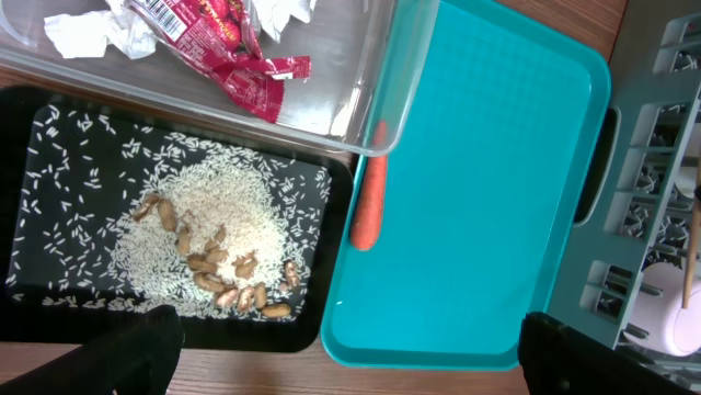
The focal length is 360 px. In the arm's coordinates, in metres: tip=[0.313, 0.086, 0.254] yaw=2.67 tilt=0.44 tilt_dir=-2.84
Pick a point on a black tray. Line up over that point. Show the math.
Black tray: at (35, 323)
Spot straight below the gripper: (263, 194)
Offset right in the image ≈ -0.186 m
Offset up in the image ≈ -0.099 m
Image right, in the arm's axes = (cos(yaw), sin(yaw)) = (cos(2.67), sin(2.67)) = (-0.891, 0.454)
Image up, in the arm's axes = (-sin(yaw), cos(yaw)) = (-0.454, -0.891)
Move = offset right × image right + offset up × image up = -0.186 × (-0.891, 0.454) + (-0.099) × (-0.454, -0.891) = (0.211, 0.004) m
New position = tip + move = (0.313, 0.086) + (0.211, 0.004) = (0.524, 0.090) m
Distance to move = √(0.211² + 0.004²) = 0.211 m
Lined up before the move (within 0.02 m)? 0.211 ≥ 0.02, so no
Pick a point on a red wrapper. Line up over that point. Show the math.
Red wrapper: at (205, 27)
Spot straight below the gripper: (263, 194)
Offset right in the image ≈ -0.043 m
Offset up in the image ≈ 0.134 m
Image right, in the arm's axes = (cos(yaw), sin(yaw)) = (cos(2.67), sin(2.67)) = (-0.891, 0.454)
Image up, in the arm's axes = (-sin(yaw), cos(yaw)) = (-0.454, -0.891)
Move = offset right × image right + offset up × image up = -0.043 × (-0.891, 0.454) + 0.134 × (-0.454, -0.891) = (-0.023, -0.139) m
New position = tip + move = (0.313, 0.086) + (-0.023, -0.139) = (0.290, -0.053) m
Distance to move = √((-0.023)² + (-0.139)²) = 0.141 m
Lined up before the move (within 0.02 m)? 0.141 ≥ 0.02, so no
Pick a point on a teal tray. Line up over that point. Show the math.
Teal tray: at (434, 295)
Spot straight below the gripper: (263, 194)
Offset right in the image ≈ 0.193 m
Offset up in the image ≈ -0.128 m
Image right, in the arm's axes = (cos(yaw), sin(yaw)) = (cos(2.67), sin(2.67)) = (-0.891, 0.454)
Image up, in the arm's axes = (-sin(yaw), cos(yaw)) = (-0.454, -0.891)
Move = offset right × image right + offset up × image up = 0.193 × (-0.891, 0.454) + (-0.128) × (-0.454, -0.891) = (-0.114, 0.202) m
New position = tip + move = (0.313, 0.086) + (-0.114, 0.202) = (0.199, 0.288) m
Distance to move = √((-0.114)² + 0.202²) = 0.232 m
Lined up before the move (within 0.02 m)? 0.232 ≥ 0.02, so no
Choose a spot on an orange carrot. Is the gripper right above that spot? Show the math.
Orange carrot: at (366, 228)
Spot straight below the gripper: (263, 194)
Offset right in the image ≈ 0.096 m
Offset up in the image ≈ -0.035 m
Image right, in the arm's axes = (cos(yaw), sin(yaw)) = (cos(2.67), sin(2.67)) = (-0.891, 0.454)
Image up, in the arm's axes = (-sin(yaw), cos(yaw)) = (-0.454, -0.891)
Move = offset right × image right + offset up × image up = 0.096 × (-0.891, 0.454) + (-0.035) × (-0.454, -0.891) = (-0.070, 0.075) m
New position = tip + move = (0.313, 0.086) + (-0.070, 0.075) = (0.243, 0.161) m
Distance to move = √((-0.070)² + 0.075²) = 0.103 m
Lined up (within 0.02 m)? 0.103 ≥ 0.02, so no
